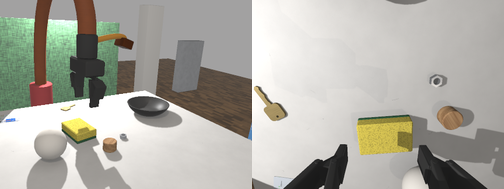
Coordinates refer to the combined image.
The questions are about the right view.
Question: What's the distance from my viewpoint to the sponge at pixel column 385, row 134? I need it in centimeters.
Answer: 22 cm.

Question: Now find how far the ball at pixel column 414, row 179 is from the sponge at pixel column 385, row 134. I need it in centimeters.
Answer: 9 cm.

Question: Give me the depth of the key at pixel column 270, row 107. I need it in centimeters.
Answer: 23 cm.

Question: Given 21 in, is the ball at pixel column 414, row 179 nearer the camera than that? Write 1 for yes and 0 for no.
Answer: 1

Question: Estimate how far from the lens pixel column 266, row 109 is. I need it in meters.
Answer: 0.23 m.

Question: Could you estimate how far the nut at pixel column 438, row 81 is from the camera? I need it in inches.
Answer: 9 in.

